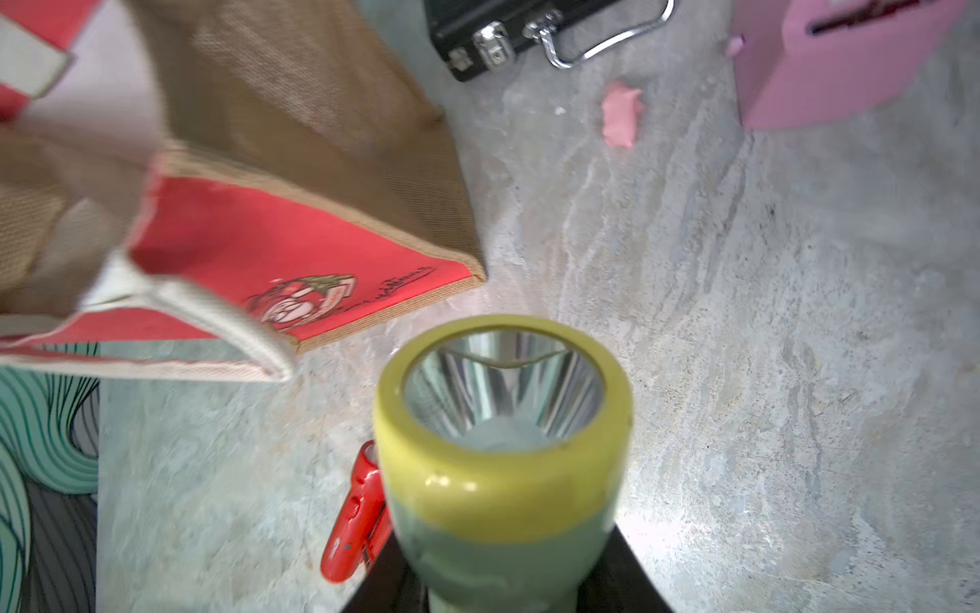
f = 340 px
Tapping the tote bag @ x=254, y=233 on its left edge sends it which way, away from the centre or toward the centre of the image? toward the centre
If the camera rolled a half turn around its lens axis, which side of the image would the tote bag @ x=254, y=233 be on, left or right? right
